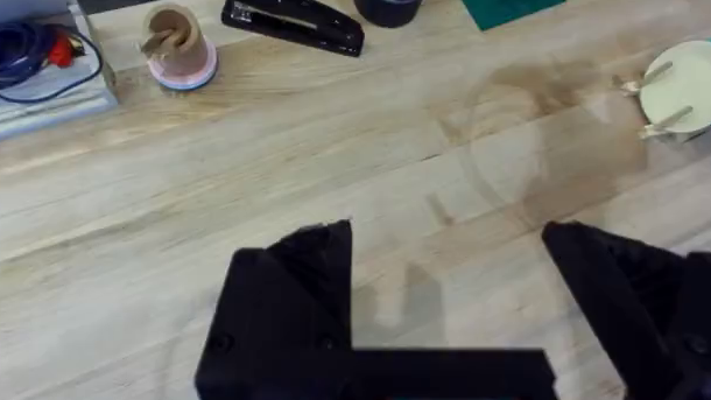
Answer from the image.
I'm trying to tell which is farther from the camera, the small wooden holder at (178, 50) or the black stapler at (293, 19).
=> The black stapler, it's more distant.
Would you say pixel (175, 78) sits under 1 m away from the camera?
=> yes
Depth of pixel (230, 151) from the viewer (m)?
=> Roughly 0.503 m from the viewpoint.
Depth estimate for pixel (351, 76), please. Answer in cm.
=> Around 55.8 cm.
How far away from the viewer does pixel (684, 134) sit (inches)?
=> It's roughly 24.2 in from the lens.
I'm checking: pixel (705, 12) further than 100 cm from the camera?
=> no
